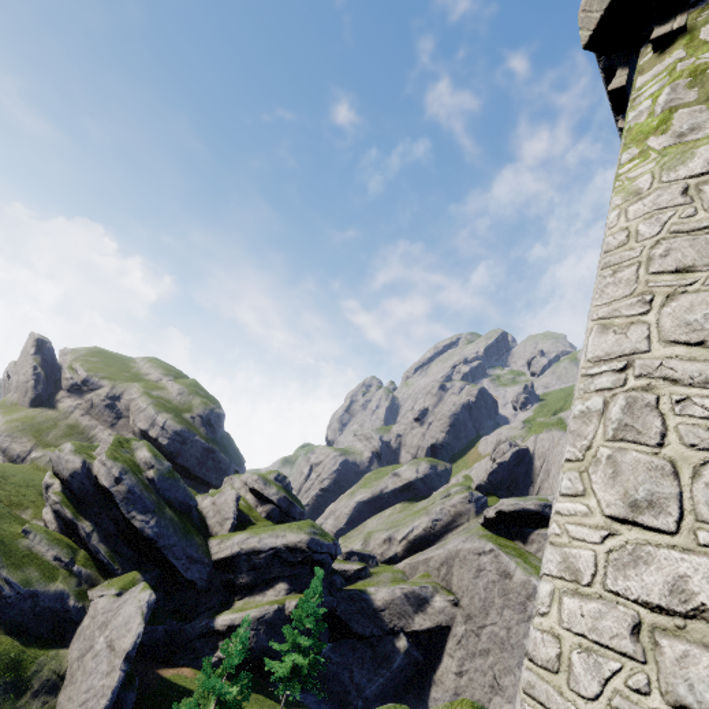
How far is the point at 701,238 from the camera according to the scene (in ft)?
12.4

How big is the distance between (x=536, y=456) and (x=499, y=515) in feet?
91.6

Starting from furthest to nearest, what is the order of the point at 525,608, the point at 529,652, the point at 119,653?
the point at 525,608 → the point at 119,653 → the point at 529,652

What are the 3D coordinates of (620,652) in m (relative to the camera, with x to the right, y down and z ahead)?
(1.63, 1.83, 2.76)

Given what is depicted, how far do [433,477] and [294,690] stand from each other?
5273cm

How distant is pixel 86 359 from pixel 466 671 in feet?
234

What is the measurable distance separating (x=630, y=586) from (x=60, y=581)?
1682 inches

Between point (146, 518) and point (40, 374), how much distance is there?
4347 centimetres

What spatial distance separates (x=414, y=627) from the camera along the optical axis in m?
41.8

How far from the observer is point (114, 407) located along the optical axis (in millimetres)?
65789

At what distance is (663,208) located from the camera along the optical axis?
412 cm

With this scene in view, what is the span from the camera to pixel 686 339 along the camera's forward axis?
11.3ft

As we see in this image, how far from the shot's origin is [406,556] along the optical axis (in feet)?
180

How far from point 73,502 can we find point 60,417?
3111 centimetres

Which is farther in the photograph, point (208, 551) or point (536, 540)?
point (536, 540)

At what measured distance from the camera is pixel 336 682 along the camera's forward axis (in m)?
40.4

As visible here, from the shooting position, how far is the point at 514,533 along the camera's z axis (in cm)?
4585

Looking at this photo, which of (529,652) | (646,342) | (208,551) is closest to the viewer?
(529,652)

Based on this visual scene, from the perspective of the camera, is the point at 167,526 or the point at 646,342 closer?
the point at 646,342

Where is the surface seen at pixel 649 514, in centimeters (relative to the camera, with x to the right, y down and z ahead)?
(197, 108, 302)

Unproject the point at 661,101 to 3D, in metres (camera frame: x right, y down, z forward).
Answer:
(3.23, -2.66, 4.79)

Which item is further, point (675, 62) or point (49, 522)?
point (49, 522)

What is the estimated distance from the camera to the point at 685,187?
4.09 m
